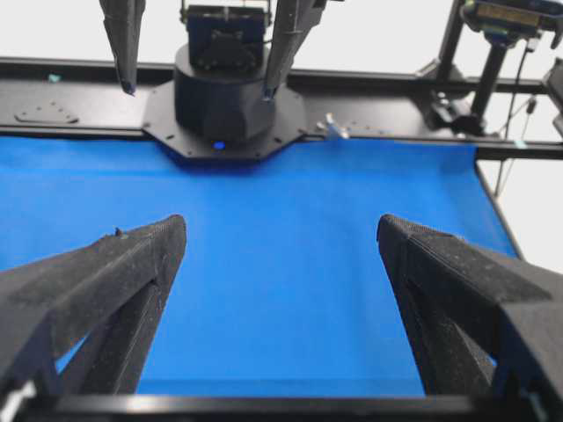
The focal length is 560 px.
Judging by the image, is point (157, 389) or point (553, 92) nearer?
point (157, 389)

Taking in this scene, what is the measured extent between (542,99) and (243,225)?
545 millimetres

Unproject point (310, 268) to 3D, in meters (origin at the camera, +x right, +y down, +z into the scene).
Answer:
(0.038, 0.061, 0.557)

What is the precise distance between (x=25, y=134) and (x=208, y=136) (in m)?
0.224

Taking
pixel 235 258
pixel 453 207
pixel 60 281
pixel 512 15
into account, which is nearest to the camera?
pixel 60 281

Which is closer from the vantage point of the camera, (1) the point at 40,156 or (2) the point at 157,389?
(2) the point at 157,389

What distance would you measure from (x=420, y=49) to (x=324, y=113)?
11.49 inches

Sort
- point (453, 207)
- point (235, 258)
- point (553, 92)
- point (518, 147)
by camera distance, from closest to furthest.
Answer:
point (235, 258), point (453, 207), point (518, 147), point (553, 92)

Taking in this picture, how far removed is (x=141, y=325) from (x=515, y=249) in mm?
542

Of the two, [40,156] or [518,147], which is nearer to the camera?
[40,156]

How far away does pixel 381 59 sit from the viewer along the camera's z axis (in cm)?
91.5

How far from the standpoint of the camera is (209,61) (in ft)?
2.101

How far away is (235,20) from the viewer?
61.5 centimetres

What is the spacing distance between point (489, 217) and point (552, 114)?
0.287m

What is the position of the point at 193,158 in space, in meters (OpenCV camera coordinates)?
(-0.089, -0.056, 0.642)

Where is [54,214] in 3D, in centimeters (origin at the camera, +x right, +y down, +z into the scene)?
(-22.8, 0.8, 58.8)

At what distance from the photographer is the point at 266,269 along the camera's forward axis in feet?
1.810

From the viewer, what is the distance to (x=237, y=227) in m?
0.592

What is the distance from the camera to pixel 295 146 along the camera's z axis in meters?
0.687

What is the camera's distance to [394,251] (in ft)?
0.488

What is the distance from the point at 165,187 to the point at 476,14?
14.30 inches

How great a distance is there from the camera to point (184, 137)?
66.3cm

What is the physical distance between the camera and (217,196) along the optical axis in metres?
0.627
